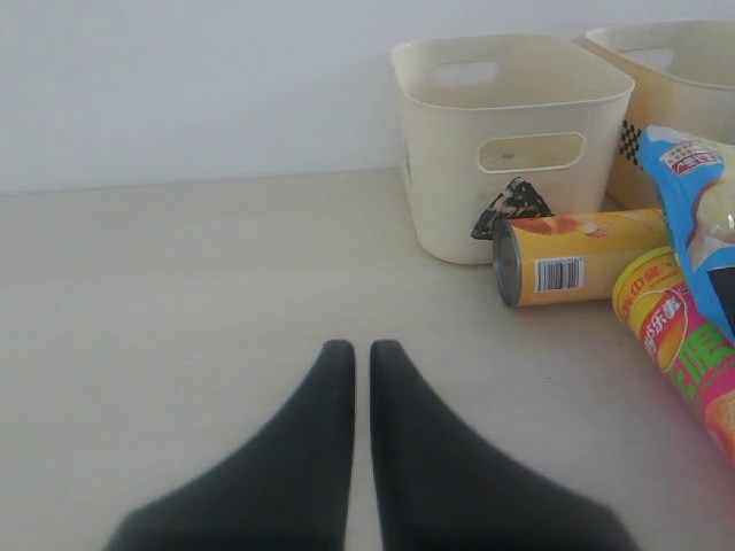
Exceeds 4 centimeters in width: the yellow tube? Answer: yes
At what distance from the camera does the yellow tube appear, in cm? Answer: I'd say 40.4 centimeters.
The yellow tube: how long, in cm? Answer: I'd say 11.4 centimeters.
